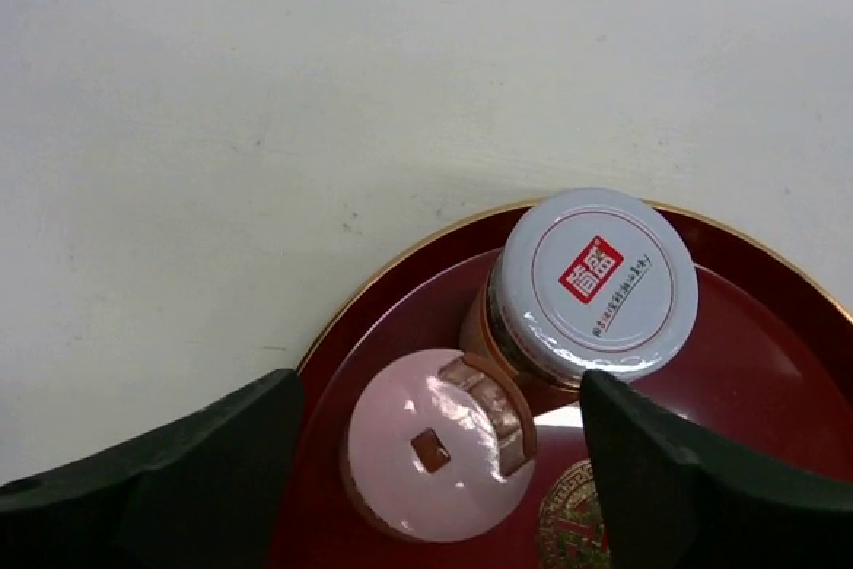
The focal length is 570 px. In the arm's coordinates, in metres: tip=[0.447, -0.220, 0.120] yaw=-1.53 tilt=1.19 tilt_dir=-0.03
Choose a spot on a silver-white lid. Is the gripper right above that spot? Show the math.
Silver-white lid: at (598, 276)
Spot straight below the gripper: (437, 383)
Offset right in the image: about 0.047 m
Offset up in the image: about 0.033 m
Image right, in the arm's axes = (cos(yaw), sin(yaw)) = (cos(-1.53), sin(-1.53)) = (0.041, -0.999)
Image up, in the arm's axes = (-sin(yaw), cos(yaw)) = (0.999, 0.041)
Move = offset right * image right + offset up * image up = 0.047 * (0.041, -0.999) + 0.033 * (0.999, 0.041) = (0.035, -0.046) m
Target = tip + move = (0.447, -0.220) + (0.035, -0.046) = (0.482, -0.266) m
Length of the move = sqrt(0.035^2 + (-0.046)^2) = 0.058 m
Lined up (within 0.02 m)? 0.058 >= 0.02, so no
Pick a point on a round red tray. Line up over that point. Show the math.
Round red tray: at (776, 369)
Spot straight below the gripper: (437, 383)
Offset right in the image: about 0.180 m
Offset up in the image: about 0.030 m
Image right, in the arm's axes = (cos(yaw), sin(yaw)) = (cos(-1.53), sin(-1.53)) = (0.041, -0.999)
Image up, in the arm's axes = (-sin(yaw), cos(yaw)) = (0.999, 0.041)
Move = offset right * image right + offset up * image up = 0.180 * (0.041, -0.999) + 0.030 * (0.999, 0.041) = (0.037, -0.179) m
Target = tip + move = (0.447, -0.220) + (0.037, -0.179) = (0.484, -0.399) m
Length of the move = sqrt(0.037^2 + (-0.179)^2) = 0.183 m
Lined up already (within 0.02 m)? 0.183 >= 0.02, so no
